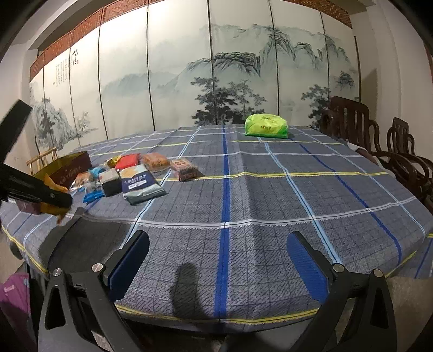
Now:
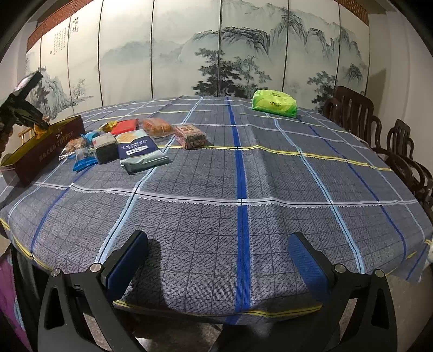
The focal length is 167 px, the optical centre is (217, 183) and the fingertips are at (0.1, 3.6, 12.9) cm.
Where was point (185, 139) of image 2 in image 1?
[179, 173]
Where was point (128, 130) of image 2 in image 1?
[130, 165]
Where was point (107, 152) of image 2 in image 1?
[111, 186]
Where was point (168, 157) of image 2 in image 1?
[164, 189]
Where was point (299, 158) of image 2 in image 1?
[284, 179]
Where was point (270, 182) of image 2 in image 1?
[252, 205]
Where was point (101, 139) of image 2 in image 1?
[106, 175]
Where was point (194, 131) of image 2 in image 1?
[186, 164]
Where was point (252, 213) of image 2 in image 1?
[233, 234]
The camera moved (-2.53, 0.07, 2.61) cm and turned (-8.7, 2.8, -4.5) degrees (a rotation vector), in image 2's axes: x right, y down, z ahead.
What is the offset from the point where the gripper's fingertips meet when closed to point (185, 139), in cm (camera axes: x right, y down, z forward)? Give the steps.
In image 1: (179, 173)
Lens distortion: small
Without the rotation = (179, 173) rotated by (8.7, -2.8, 4.5) degrees = (171, 143)
Disparity in x = 171 - 185 = -14 px
Pixels from centre = 171 - 217 = -46 px
Depth = (focal length * move right - pixels from centre * move ahead) / disparity = (167 * (-2.53) - (-46) * 2.61) / (-14) = (-422.51 - (-120.06)) / (-14) = -302.45 / (-14) = 21.6 cm
Right of the camera ~ -4.2 cm
Down from the camera ~ -5.9 cm
From the fingertips = (right, down, depth) - fingertips = (-4.2, -5.9, 21.6) - (0.1, 3.6, 12.9) = (-4.3, -9.5, 8.7) cm
Is that point where the fingertips would close? no
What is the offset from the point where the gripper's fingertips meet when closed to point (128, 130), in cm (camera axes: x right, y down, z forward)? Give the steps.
In image 1: (130, 165)
Lens distortion: too large to triangulate
Depth by eye ~ 27.0 cm
Right of the camera ~ -16.7 cm
Down from the camera ~ -10.0 cm
From the fingertips = (right, down, depth) - fingertips = (-16.7, -10.0, 27.0) - (0.1, 3.6, 12.9) = (-16.8, -13.6, 14.1) cm
Is that point where the fingertips would close? no
